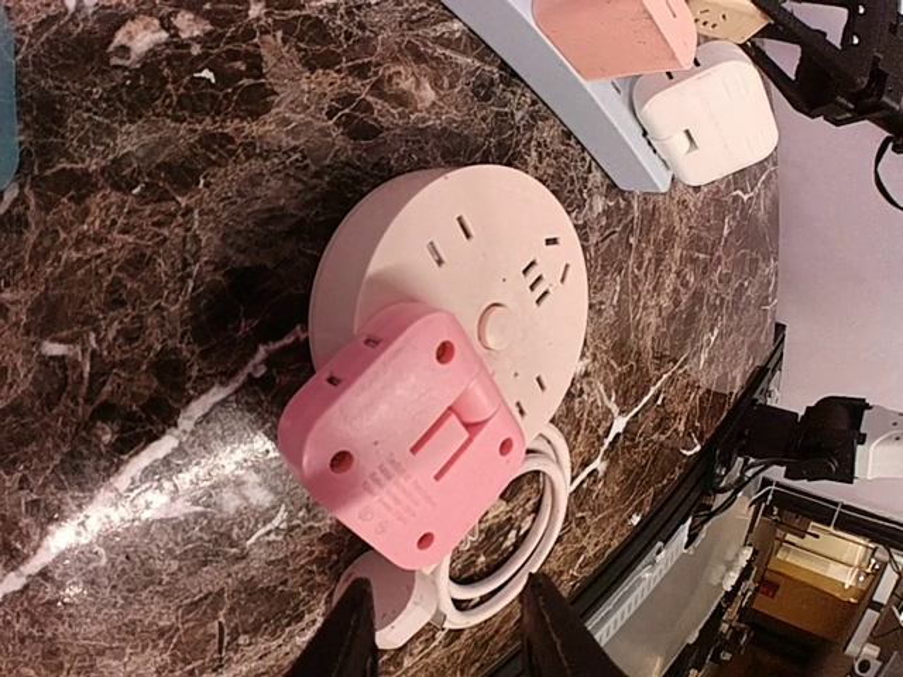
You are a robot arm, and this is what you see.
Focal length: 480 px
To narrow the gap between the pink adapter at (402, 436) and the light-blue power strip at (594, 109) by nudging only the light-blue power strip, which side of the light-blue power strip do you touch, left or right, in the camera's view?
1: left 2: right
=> 2
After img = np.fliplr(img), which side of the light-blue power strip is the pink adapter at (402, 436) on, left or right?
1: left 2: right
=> 2
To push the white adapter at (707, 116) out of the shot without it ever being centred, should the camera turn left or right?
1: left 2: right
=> 1
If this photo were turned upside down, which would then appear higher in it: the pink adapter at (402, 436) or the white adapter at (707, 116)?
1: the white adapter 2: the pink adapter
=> 2
